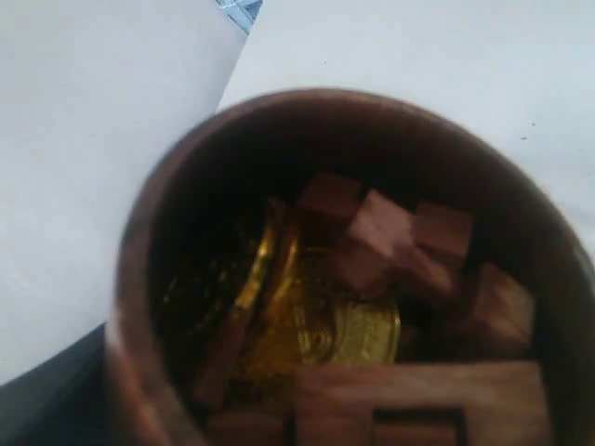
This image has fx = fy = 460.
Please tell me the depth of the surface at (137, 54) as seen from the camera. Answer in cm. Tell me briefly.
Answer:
In camera coordinates, the surface at (137, 54) has a depth of 55.6 cm.
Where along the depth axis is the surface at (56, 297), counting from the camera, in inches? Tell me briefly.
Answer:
In this image, the depth of the surface at (56, 297) is roughly 18.5 in.
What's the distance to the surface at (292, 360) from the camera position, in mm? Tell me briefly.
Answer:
The surface at (292, 360) lies at roughly 85 mm from the camera.
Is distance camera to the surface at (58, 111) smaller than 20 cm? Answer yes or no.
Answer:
No.
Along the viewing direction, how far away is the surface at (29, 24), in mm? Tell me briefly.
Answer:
The range from the camera to the surface at (29, 24) is 462 mm.
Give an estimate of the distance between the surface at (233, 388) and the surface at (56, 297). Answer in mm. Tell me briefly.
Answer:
The distance separating the surface at (233, 388) and the surface at (56, 297) is roughly 463 mm.
